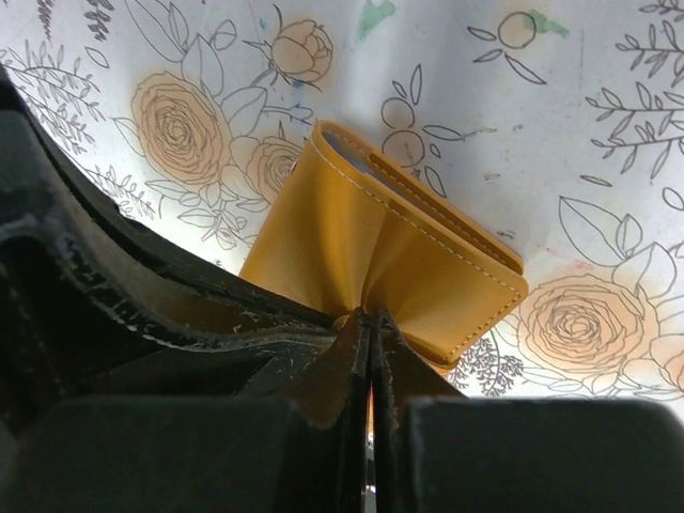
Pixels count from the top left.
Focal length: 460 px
As for the spot at <460, 239> and the spot at <197, 200>, the farther away is the spot at <197, 200>.
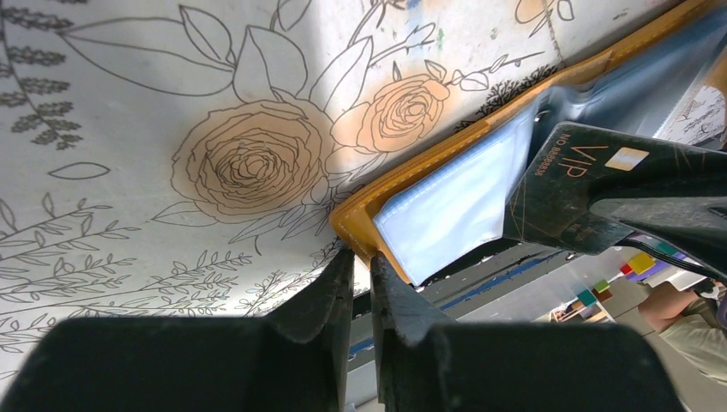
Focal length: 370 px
As for the spot at <395, 71> and the spot at <685, 354>, the farther away is the spot at <685, 354>.
